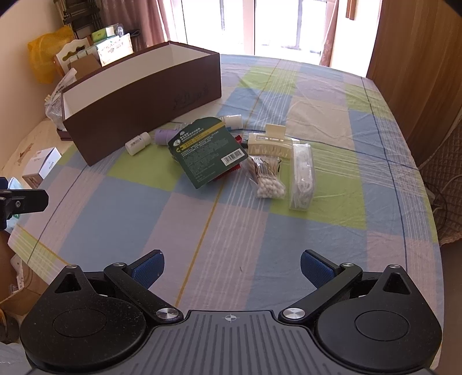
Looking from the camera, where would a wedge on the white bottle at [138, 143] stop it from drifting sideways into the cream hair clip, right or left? right
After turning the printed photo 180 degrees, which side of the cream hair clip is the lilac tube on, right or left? right
